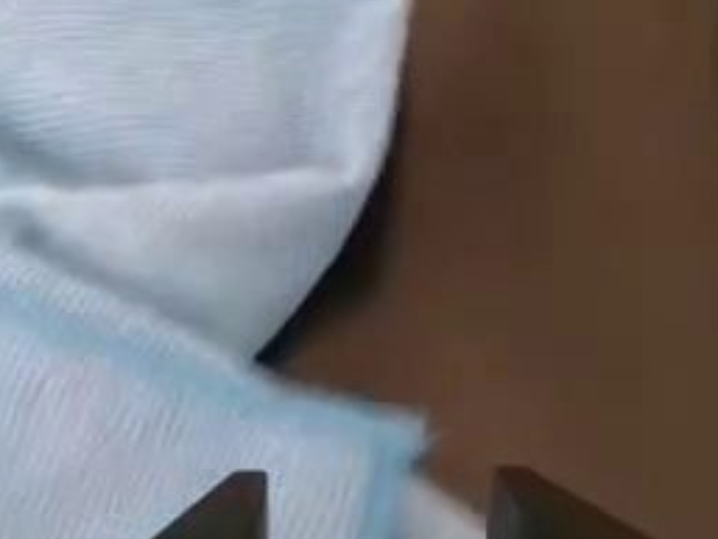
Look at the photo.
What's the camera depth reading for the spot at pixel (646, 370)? I'd say 6.5 in.
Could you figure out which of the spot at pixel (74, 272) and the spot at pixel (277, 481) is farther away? My answer is the spot at pixel (74, 272).
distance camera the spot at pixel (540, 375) That's 6.6 in.
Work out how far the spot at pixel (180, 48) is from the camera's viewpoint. Its depth is about 7.0 in.
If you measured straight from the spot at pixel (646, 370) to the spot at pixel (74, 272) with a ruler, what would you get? Somewhere around 4.1 in.
